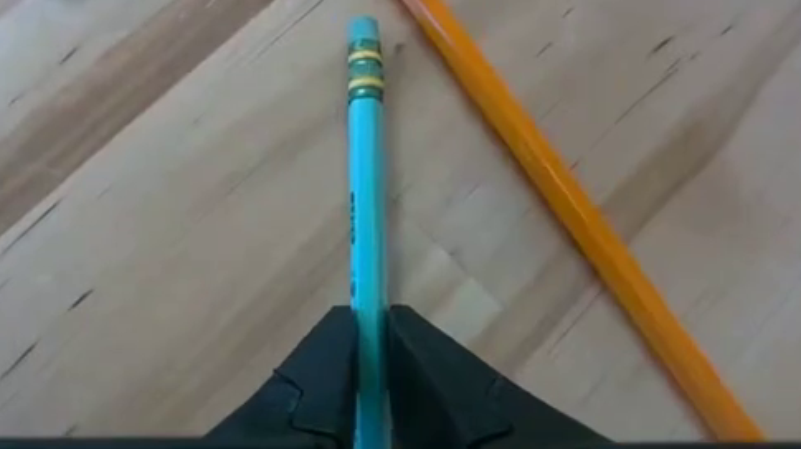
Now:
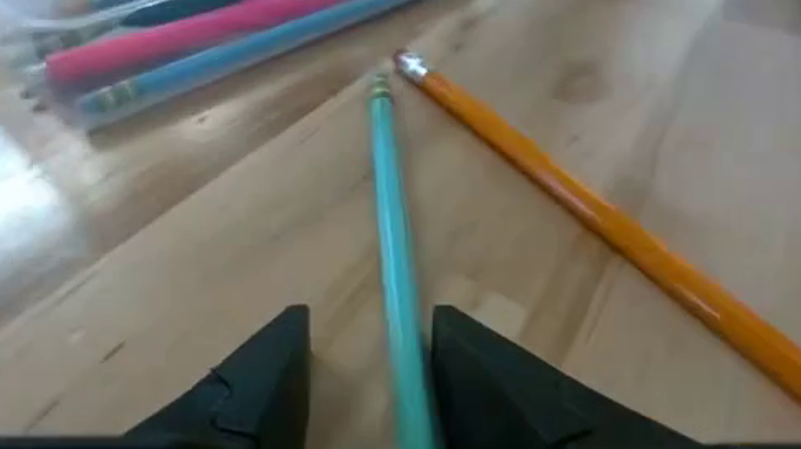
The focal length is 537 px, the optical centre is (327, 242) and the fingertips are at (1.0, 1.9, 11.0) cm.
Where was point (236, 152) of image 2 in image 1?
[215, 33]
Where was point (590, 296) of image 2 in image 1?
[564, 311]
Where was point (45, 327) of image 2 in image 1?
[16, 262]
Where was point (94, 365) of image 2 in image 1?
[65, 310]
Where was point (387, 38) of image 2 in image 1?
out of view
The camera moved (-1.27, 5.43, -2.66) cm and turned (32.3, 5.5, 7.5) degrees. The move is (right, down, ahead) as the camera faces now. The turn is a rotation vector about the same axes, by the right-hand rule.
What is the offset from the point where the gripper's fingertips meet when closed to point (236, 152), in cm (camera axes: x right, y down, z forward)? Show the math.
Same point in image 1: (215, 33)
Lens distortion: small
With the camera's turn undone = (215, 33) rotated by (-32.3, -5.5, -7.5) degrees = (159, 364)
Disparity in y = 364 − 152 = 212 px
Pixels from centre = 364 − 242 = 122 px
Depth = (focal length × move down − pixels from centre × move ahead) ÷ disparity = (537 × 5.43 − 122 × (-2.66)) ÷ 212 = (2915.91 − (-324.52)) ÷ 212 = 3240.43 ÷ 212 = 15.3 cm
Right of the camera = (x − centre x) × depth ÷ focal length = (236 − 327) × 15.3 ÷ 537 = -2.6 cm
Down from the camera = (y − centre y) × depth ÷ focal length = (152 − 242) × 15.3 ÷ 537 = -2.6 cm
Offset = (right, down, depth) − fingertips = (-2.6, -2.6, 15.3) − (1.0, 1.9, 11.0) = (-3.6, -4.5, 4.3) cm
Between the fingers? no
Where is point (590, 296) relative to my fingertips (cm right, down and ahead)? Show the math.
Same point in image 1: (564, 311)
Lens distortion: small
With the camera's turn undone = (564, 311) rotated by (-32.3, -5.5, -7.5) degrees = (586, 632)
Disparity in y = 632 − 296 = 336 px
Pixels from centre = 632 − 242 = 390 px
Depth = (focal length × move down − pixels from centre × move ahead) ÷ disparity = (537 × 5.43 − 390 × (-2.66)) ÷ 336 = (2915.91 − (-1037.4)) ÷ 336 = 3953.31 ÷ 336 = 11.8 cm
Right of the camera = (x − centre x) × depth ÷ focal length = (590 − 327) × 11.8 ÷ 537 = 5.8 cm
Down from the camera = (y − centre y) × depth ÷ focal length = (296 − 242) × 11.8 ÷ 537 = 1.2 cm
Offset = (right, down, depth) − fingertips = (5.8, 1.2, 11.8) − (1.0, 1.9, 11.0) = (4.8, -0.7, 0.8) cm
Between the fingers? maybe
